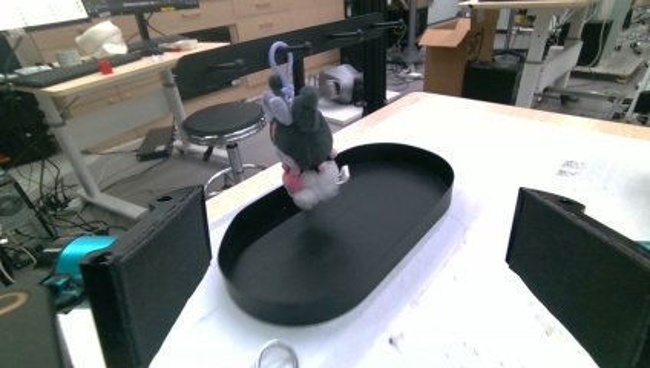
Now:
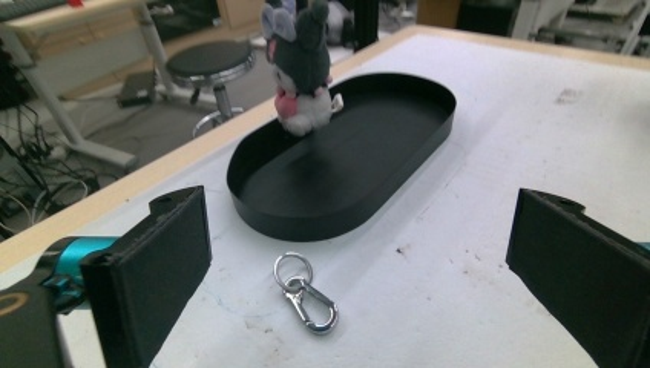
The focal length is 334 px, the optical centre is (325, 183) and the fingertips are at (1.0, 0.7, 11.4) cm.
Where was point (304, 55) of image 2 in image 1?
[301, 137]
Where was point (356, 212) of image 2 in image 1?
[348, 295]
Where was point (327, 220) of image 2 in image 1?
[317, 304]
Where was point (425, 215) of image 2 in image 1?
[421, 299]
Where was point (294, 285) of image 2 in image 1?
out of view
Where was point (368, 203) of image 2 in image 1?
[362, 284]
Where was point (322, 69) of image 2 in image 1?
[323, 147]
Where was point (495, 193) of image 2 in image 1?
[495, 276]
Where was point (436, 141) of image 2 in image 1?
[435, 215]
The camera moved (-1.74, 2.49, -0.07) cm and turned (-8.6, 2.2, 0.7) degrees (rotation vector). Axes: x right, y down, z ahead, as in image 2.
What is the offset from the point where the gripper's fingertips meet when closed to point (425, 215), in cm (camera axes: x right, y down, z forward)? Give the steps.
Same point in image 1: (421, 299)
Lens distortion: small
Corrected for the turn = (421, 299) rotated by (8.6, -2.2, -0.7) degrees = (405, 243)
Disparity in y = 243 − 215 = 28 px
Pixels from centre = 243 − 183 = 60 px
Depth = (focal length × move down − pixels from centre × move ahead) / disparity = (334 × 2.49 − 60 × (-0.07)) / 28 = (831.66 − (-4.2)) / 28 = 835.86 / 28 = 29.9 cm
Right of the camera = (x − centre x) × depth / focal length = (425 − 325) × 29.9 / 334 = 9.0 cm
Down from the camera = (y − centre y) × depth / focal length = (215 − 183) × 29.9 / 334 = 2.9 cm
From the fingertips = (right, down, depth) − fingertips = (9.0, 2.9, 29.9) − (1.0, 0.7, 11.4) = (8.0, 2.2, 18.5) cm
If I closed now, would that point be between the fingertips? no
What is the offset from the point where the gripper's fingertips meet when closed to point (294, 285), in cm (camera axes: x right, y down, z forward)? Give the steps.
Same point in image 1: out of view, so can't triangulate
Estimated depth ≈ 24.3 cm
Right of the camera = (x − centre x) × depth / focal length = (294 − 325) × 24.3 / 334 = -2.3 cm
Down from the camera = (y − centre y) × depth / focal length = (285 − 183) × 24.3 / 334 = 7.4 cm
From the fingertips = (right, down, depth) − fingertips = (-2.3, 7.4, 24.3) − (1.0, 0.7, 11.4) = (-3.3, 6.7, 12.9) cm
If I closed now, would that point be between the fingertips? no
